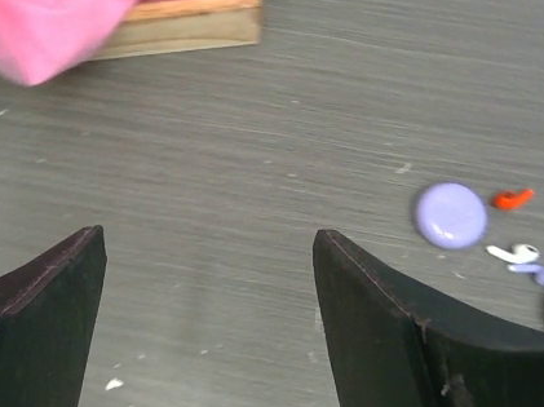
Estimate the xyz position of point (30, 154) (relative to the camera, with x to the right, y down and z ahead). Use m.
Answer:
(-0.199, -0.040, 0.397)

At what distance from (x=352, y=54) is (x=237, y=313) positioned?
0.772 ft

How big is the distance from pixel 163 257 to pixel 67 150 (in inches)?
4.75

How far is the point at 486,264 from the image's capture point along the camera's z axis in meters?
0.40

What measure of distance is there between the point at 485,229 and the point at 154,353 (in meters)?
0.26

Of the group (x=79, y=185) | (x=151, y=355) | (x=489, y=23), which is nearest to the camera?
(x=151, y=355)

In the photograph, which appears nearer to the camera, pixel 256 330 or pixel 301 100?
pixel 256 330

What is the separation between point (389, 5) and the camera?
1.482 ft

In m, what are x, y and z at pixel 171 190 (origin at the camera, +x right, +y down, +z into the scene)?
(-0.080, -0.010, 0.397)

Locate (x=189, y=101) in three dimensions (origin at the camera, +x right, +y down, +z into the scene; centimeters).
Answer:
(-6.9, -8.5, 41.7)

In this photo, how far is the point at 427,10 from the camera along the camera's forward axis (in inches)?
17.82

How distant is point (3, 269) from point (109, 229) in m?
0.09

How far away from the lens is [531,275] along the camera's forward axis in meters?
0.40

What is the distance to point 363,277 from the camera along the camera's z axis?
106 millimetres

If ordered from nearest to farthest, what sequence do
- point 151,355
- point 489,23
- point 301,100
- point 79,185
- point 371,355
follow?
1. point 371,355
2. point 151,355
3. point 79,185
4. point 301,100
5. point 489,23

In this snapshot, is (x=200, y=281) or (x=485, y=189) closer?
(x=200, y=281)

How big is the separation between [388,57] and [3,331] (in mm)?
414

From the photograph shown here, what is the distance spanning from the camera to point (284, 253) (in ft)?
1.28

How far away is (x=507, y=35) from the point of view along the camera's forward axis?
45.0cm

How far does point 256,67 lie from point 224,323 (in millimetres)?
212

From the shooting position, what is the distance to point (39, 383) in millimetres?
94

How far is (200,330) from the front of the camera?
0.37 meters

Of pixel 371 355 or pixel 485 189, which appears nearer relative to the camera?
pixel 371 355
